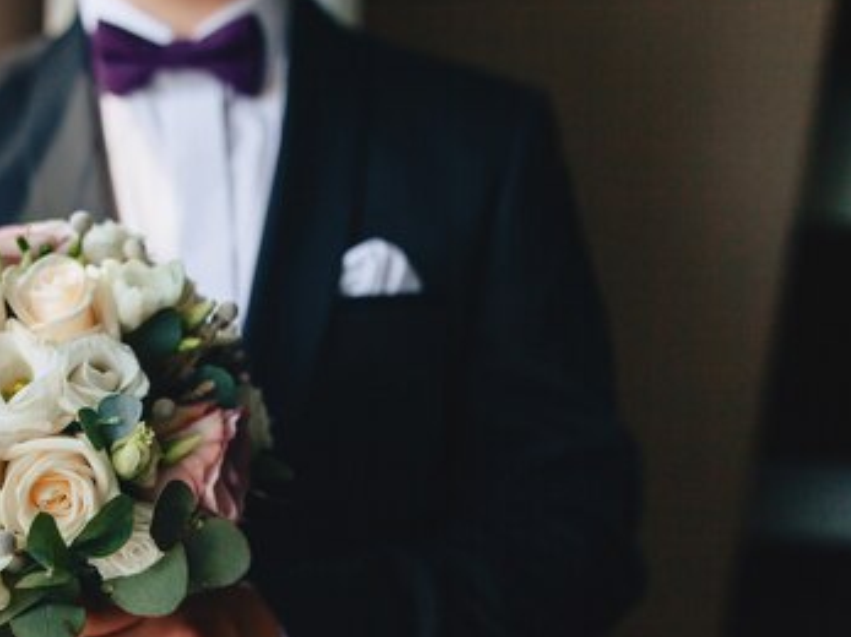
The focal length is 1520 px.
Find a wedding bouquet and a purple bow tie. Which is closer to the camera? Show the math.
Wedding bouquet: pixel (33, 454), depth ≈ 73.3 cm
Purple bow tie: pixel (202, 55), depth ≈ 98.8 cm
Comparison: 73.3 < 98.8
Closer: wedding bouquet
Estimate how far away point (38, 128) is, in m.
1.02
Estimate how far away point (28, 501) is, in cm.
73.0
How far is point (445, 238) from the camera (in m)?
0.99
